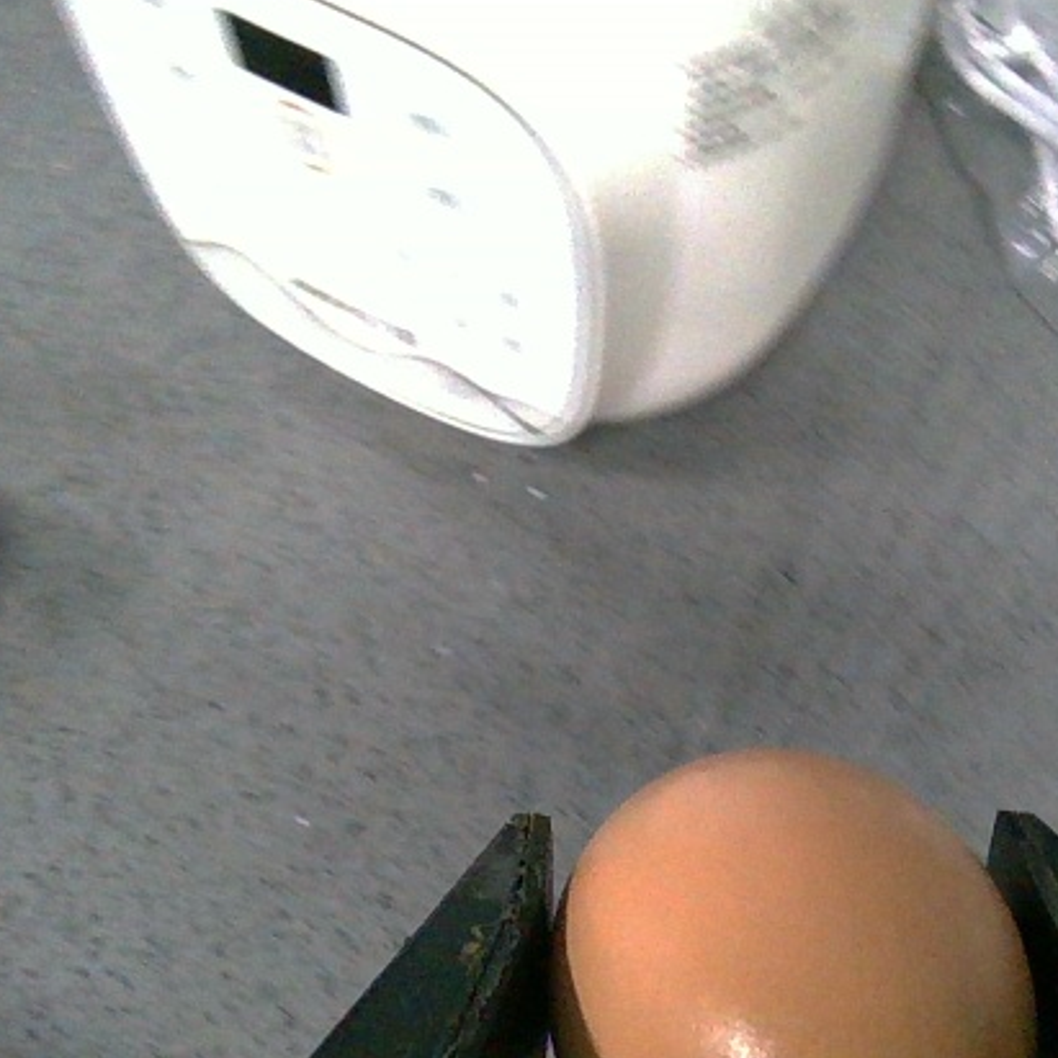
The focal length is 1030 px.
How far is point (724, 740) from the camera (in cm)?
29.8
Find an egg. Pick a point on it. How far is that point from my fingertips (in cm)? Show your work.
Where the fingertips would meet: pixel (745, 850), depth ~ 10.0 cm
Egg: pixel (794, 1007), depth ~ 7.6 cm
Forward = object depth - fingertip depth = 7.6 - 10.0 = -2.4 cm
Right of the fingertips ~ 0.2 cm
Down from the fingertips ~ 0.6 cm
Straight-line distance = sqrt(forward**2 + right**2 + down**2) = sqrt((-2.4)**2 + 0.2**2 + 0.6**2) = 2.5 cm
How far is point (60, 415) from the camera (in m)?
0.333
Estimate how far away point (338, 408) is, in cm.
34.3
